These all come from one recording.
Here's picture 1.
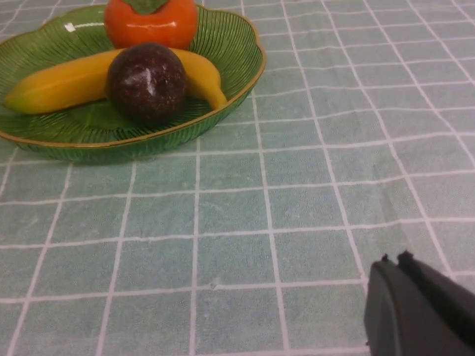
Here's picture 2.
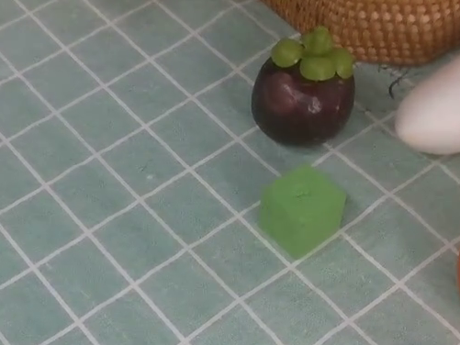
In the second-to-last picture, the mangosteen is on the left.
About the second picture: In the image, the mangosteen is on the right.
